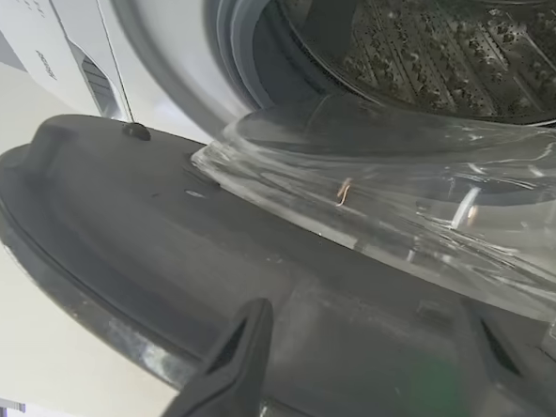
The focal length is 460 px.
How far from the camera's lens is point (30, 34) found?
37.4 cm

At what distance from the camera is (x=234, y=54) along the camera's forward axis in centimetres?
32.6

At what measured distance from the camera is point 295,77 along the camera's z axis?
0.406 meters

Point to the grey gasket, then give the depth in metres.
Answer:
(238, 11), 0.276 metres

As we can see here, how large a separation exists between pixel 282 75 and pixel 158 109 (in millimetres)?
120

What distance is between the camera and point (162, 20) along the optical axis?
0.315 m

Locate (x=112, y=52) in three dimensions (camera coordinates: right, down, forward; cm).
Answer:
(-11.6, -11.0, 35.5)

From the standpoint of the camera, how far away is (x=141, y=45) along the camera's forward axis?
1.131 feet

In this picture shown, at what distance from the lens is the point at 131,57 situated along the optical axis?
0.355 meters

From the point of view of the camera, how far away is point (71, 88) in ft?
1.486

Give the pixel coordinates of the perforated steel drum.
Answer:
(452,33)

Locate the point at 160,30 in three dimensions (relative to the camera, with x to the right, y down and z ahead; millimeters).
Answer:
(-77, -118, 331)

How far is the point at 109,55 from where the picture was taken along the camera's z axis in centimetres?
36.4
